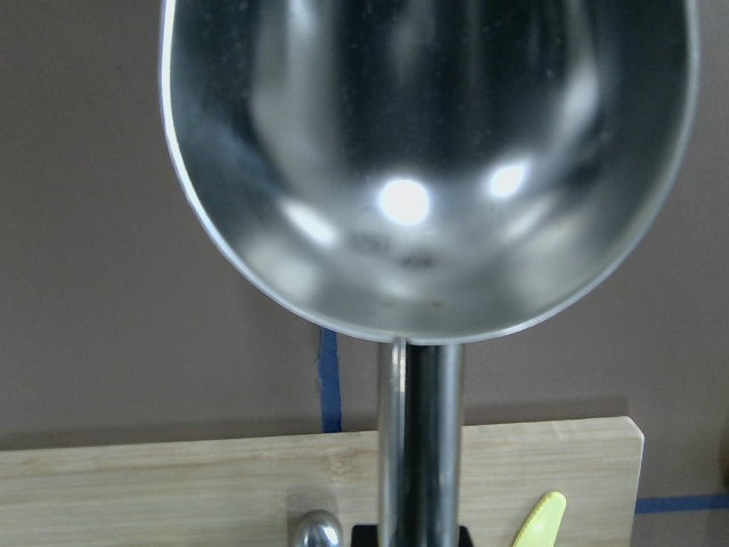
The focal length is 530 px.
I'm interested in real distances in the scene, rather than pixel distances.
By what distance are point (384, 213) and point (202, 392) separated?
16.4cm

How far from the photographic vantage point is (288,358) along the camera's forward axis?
252 millimetres

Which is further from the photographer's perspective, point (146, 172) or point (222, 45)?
point (146, 172)

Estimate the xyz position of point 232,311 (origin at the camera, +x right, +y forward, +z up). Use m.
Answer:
(-0.061, 0.244, -0.018)

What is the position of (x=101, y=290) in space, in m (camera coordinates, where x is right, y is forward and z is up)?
(-0.120, 0.239, -0.008)

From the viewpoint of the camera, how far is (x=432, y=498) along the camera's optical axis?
11.2 centimetres

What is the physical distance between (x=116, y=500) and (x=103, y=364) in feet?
0.226

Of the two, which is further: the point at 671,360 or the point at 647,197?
the point at 671,360

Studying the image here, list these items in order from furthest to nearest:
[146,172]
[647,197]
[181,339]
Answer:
[181,339], [146,172], [647,197]

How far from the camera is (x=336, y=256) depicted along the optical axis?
0.129 meters

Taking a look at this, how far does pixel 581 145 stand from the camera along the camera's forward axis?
132mm

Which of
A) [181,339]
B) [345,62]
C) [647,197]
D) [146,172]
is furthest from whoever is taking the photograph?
[181,339]

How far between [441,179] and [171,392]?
18.3 cm

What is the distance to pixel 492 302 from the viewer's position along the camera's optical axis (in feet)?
0.398

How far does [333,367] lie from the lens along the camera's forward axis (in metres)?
0.254

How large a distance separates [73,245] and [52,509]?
0.135 metres

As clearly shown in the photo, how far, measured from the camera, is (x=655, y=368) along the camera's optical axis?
0.258 metres

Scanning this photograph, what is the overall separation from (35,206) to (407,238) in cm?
17.8

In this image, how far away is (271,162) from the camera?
131 millimetres

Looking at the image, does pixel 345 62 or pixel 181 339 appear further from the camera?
pixel 181 339

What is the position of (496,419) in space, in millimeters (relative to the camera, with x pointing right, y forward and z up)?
(66, 266, -75)

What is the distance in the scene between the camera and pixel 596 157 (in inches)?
5.11

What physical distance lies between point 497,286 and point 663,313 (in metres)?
0.165
